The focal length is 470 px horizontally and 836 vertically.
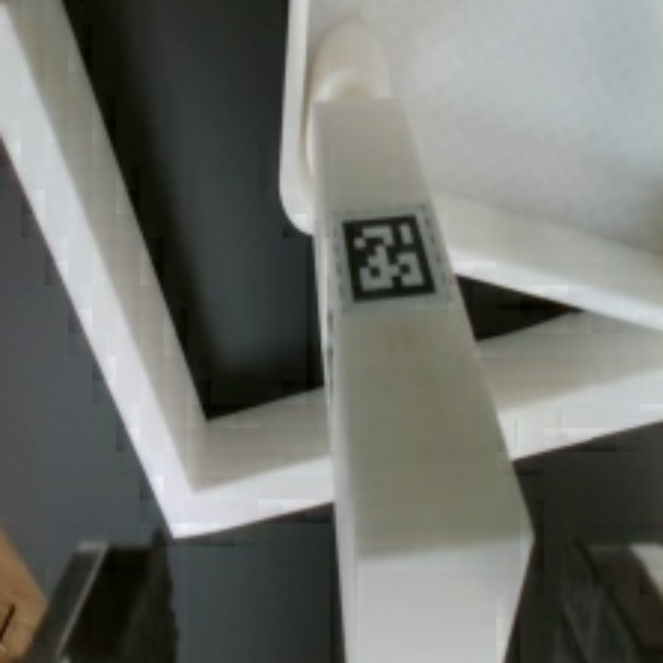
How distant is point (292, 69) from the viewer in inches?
6.56

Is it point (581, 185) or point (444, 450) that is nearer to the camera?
point (444, 450)

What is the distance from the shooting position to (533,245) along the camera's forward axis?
7.93 inches

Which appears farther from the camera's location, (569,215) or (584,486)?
(584,486)

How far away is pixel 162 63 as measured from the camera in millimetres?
198

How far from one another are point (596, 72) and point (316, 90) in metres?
0.115

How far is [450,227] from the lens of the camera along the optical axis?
0.198 meters

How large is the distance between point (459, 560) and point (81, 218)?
0.568 feet

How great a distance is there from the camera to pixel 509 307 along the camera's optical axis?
0.786 ft

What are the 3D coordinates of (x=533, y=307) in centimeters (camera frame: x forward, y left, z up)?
(23.9, -10.3, 0.7)

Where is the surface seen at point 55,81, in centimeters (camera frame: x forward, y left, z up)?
(17.9, 10.5, 5.3)

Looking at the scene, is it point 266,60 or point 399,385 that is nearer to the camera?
point 399,385

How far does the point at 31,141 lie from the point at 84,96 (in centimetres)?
2.5

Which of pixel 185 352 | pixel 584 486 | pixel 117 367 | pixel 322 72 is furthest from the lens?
pixel 584 486

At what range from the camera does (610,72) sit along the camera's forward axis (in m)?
0.189

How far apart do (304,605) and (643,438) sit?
0.742 feet

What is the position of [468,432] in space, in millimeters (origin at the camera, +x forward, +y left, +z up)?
(88, -26, -11)

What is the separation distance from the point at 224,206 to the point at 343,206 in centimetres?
11.3

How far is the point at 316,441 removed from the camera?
0.816ft

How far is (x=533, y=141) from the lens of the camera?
0.201 metres

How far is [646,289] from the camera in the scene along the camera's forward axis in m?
0.201

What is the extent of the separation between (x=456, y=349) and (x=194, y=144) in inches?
5.95

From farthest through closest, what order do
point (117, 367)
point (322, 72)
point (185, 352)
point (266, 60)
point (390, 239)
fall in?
point (185, 352)
point (117, 367)
point (266, 60)
point (322, 72)
point (390, 239)
